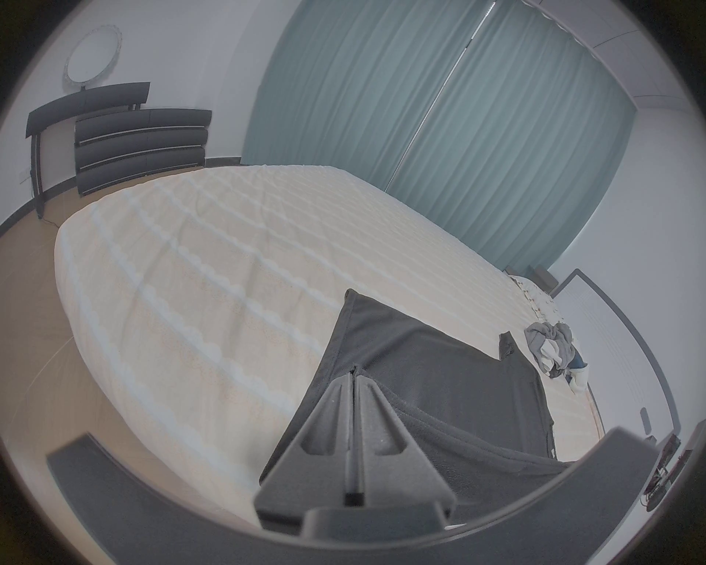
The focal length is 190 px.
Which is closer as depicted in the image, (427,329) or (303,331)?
(303,331)

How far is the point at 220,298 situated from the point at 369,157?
1.692m

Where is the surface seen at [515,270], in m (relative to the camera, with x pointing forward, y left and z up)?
(1.514, -1.590, 0.122)

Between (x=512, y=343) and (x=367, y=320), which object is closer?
(x=367, y=320)

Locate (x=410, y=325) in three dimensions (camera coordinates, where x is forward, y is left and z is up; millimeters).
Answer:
(305, -95, -71)

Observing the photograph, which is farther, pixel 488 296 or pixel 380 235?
pixel 488 296

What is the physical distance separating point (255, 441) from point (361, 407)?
0.137 meters

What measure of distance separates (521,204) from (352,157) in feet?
5.012

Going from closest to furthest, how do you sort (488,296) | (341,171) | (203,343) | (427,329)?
(203,343) < (427,329) < (488,296) < (341,171)

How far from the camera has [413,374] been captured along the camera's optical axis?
23.7 centimetres

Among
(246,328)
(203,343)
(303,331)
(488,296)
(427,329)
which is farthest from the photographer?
(488,296)

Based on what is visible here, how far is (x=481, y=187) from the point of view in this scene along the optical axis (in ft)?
4.197

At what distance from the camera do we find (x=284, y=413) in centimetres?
15.5

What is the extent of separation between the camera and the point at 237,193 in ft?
1.302

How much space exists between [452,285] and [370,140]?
1.480m

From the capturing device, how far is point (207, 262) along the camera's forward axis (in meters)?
0.229

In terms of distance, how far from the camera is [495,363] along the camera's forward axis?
13.33 inches

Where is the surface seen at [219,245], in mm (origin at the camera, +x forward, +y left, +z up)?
(261, 210, 58)

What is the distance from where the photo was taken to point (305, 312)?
0.253m

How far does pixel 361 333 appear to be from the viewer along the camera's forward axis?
252 mm

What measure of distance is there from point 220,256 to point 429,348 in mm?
351

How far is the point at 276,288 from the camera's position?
0.259m

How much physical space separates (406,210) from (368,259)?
83.6 cm
